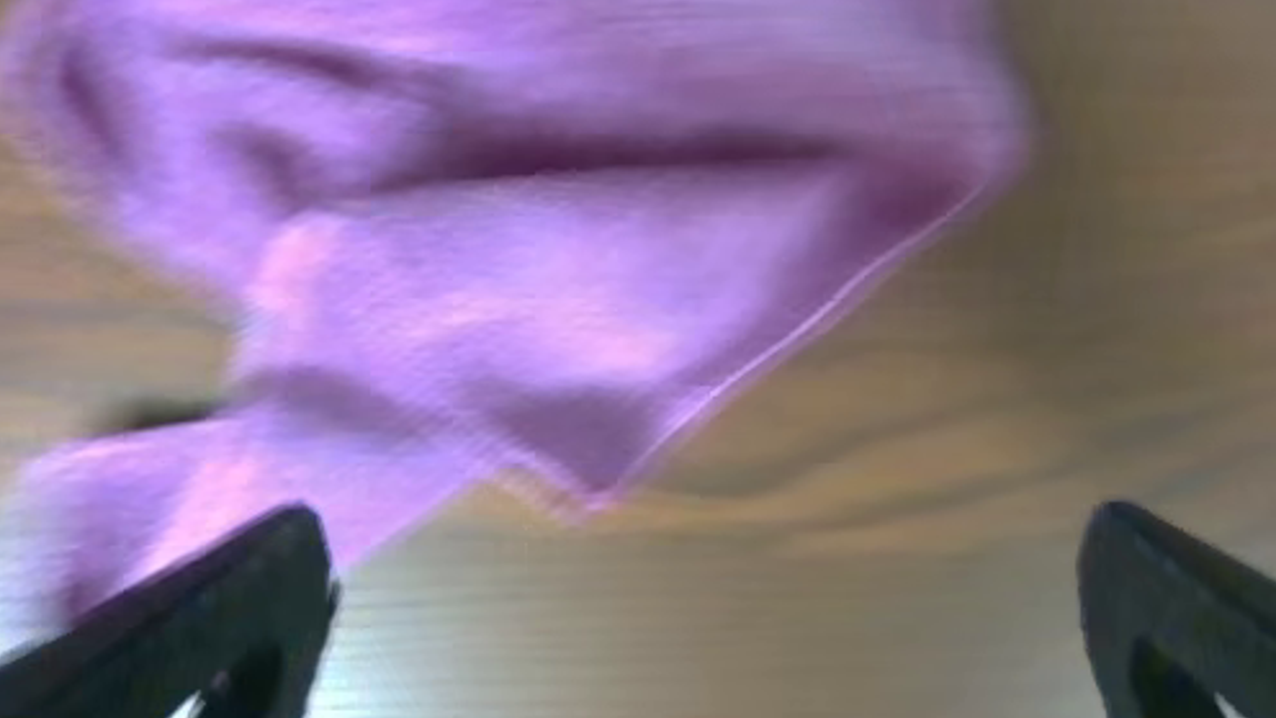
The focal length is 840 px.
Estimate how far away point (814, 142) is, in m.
0.253
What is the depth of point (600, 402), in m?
0.233
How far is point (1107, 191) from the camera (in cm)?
27.3
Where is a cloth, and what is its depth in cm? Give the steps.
Location: (513, 88)
Edges: (96, 228), (1010, 78)
Size in pixels = sqrt((1010 - 96)**2 + (228 - 78)**2) = 926 px
Actual size ~ 26.6 cm
Depth = focal length * actual size / size in pixels = 840 * 26.6 / 926 = 24.1 cm
